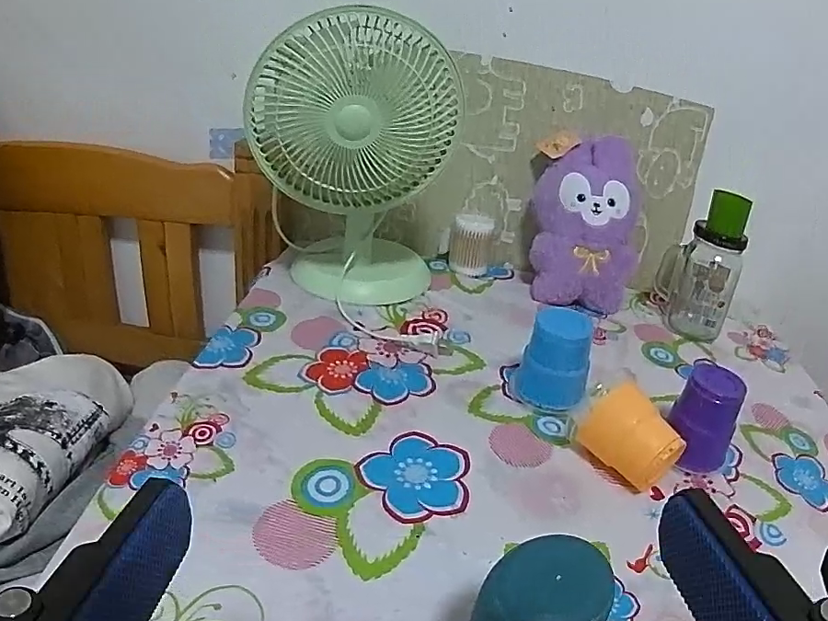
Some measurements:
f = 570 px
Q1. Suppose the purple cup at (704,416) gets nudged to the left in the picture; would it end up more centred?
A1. yes

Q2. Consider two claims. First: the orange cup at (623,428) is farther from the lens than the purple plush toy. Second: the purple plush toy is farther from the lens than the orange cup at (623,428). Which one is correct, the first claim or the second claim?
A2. the second claim

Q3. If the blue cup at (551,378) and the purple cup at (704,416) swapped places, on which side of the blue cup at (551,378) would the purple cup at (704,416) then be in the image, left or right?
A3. left

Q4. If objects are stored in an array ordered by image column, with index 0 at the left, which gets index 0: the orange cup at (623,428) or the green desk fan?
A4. the green desk fan

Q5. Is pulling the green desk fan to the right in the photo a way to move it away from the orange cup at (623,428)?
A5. no

